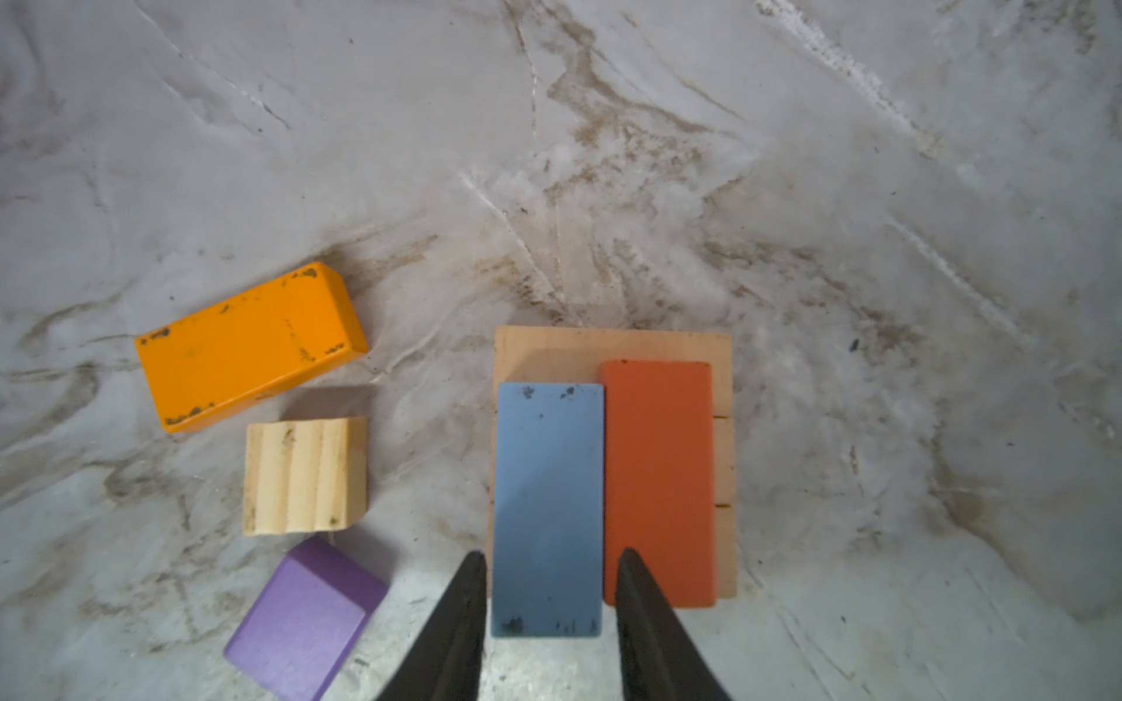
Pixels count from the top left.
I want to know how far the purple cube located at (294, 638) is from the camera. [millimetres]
~109 mm.
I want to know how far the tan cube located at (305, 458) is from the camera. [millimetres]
~115 mm.
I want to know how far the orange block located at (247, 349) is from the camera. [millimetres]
~118 mm.
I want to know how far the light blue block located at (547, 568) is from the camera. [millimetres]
~101 mm.
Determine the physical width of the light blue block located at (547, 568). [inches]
~1.1 in.
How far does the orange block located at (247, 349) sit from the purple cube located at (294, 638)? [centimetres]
~7.8 cm.
